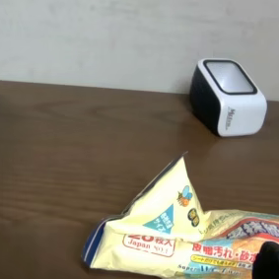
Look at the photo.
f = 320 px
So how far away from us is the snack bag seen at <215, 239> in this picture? ~24.7 centimetres
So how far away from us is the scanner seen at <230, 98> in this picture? ~47.5 centimetres
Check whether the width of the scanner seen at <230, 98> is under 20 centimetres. yep
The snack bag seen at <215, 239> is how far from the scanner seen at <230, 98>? ~28.9 centimetres
